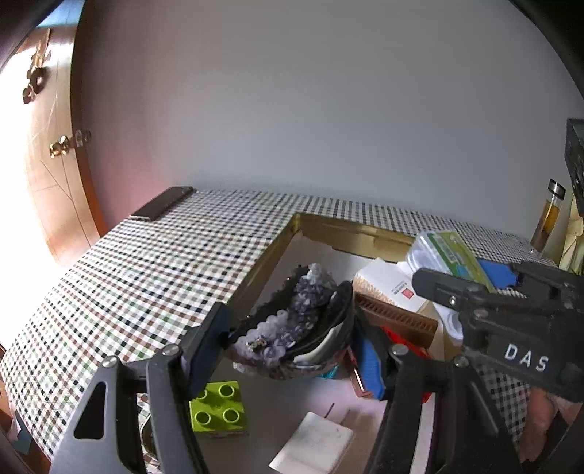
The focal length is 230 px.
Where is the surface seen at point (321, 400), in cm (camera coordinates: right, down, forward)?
(2.6, 11.2, 13.5)

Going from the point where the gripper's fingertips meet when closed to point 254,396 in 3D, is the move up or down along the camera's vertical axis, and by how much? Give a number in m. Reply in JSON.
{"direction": "down", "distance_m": 0.073}

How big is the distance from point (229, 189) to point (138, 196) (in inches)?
13.69

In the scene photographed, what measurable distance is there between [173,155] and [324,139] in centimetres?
37.7

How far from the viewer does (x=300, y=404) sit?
0.133 meters

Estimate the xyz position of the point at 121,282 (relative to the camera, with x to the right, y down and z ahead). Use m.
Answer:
(-0.215, 0.044, 0.232)

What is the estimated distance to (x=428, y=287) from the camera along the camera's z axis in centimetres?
11.1

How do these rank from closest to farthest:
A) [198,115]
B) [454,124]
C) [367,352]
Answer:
[367,352], [454,124], [198,115]

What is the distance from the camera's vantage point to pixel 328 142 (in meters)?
0.411

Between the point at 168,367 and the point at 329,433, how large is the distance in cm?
10.4

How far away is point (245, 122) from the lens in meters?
0.417

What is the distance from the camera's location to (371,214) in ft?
1.336

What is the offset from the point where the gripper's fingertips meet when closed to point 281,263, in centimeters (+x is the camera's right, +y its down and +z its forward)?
(-0.5, -1.9, 12.0)

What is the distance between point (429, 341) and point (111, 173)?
87.6 centimetres

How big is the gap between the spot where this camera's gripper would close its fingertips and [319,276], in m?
0.031

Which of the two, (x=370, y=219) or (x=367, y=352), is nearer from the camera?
(x=367, y=352)

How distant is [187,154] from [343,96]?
0.383m

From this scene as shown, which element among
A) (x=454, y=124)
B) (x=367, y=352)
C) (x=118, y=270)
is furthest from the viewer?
(x=454, y=124)

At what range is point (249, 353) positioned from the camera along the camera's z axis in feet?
0.280

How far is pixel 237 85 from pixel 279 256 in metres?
0.386

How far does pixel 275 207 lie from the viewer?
0.413m

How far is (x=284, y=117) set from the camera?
399 mm

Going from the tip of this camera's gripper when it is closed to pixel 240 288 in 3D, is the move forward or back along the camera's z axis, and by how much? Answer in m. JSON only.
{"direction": "forward", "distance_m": 0.043}

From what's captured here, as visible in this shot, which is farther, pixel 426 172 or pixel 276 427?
pixel 426 172

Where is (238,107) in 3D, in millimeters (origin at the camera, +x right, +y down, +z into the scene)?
(-101, -303, 399)

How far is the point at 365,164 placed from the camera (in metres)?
0.418

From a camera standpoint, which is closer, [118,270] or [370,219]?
[118,270]
